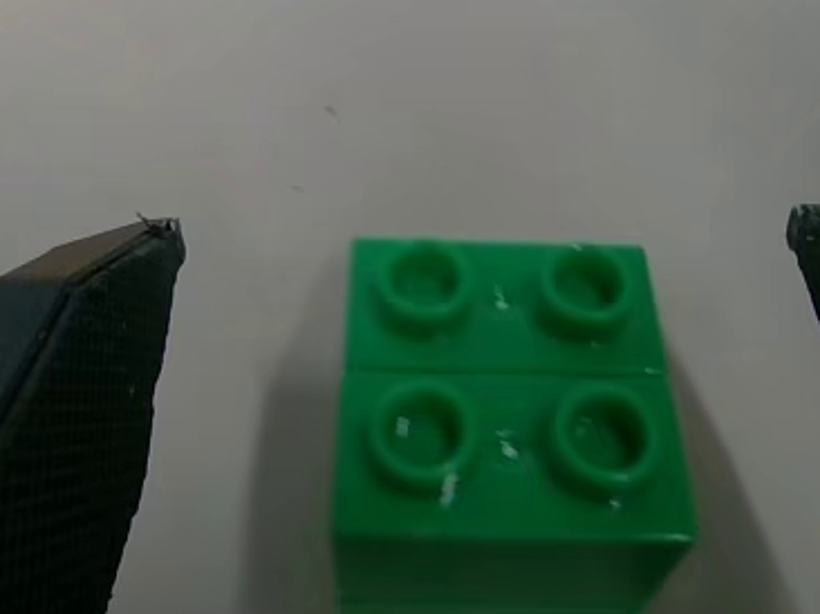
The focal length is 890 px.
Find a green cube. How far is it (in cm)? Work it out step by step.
Position in the image: (514, 509)
Opposite edges: (338, 442), (679, 449)
Span in the image = √((679 - 338)² + (449 - 442)²) = 341 px
True span ≈ 3.2 cm
Depth = focal length · true span / span in the image = 890 · 3.2 / 341 = 8.4 cm
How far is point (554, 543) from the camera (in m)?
0.081
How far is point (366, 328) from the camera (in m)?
0.092
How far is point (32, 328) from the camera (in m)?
0.068
